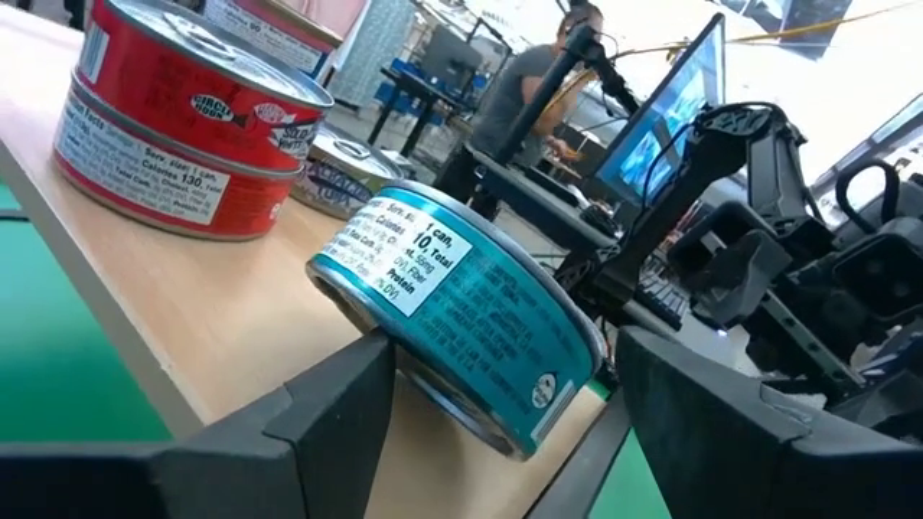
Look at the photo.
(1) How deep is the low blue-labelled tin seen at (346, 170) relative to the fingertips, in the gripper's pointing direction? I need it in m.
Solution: About 0.167 m.
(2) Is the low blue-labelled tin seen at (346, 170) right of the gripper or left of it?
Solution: Left.
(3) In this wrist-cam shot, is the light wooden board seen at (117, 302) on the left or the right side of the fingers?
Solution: Left.
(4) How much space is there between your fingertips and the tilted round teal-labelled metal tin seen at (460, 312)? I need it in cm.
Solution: About 1.7 cm.
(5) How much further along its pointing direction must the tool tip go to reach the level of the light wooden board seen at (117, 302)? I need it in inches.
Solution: About 0.8 in.
